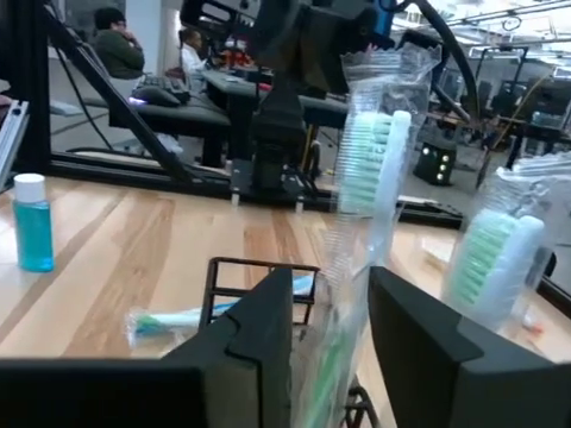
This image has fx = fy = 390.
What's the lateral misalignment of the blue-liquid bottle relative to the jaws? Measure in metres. left 0.24
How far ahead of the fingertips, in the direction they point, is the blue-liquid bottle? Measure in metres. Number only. 0.22
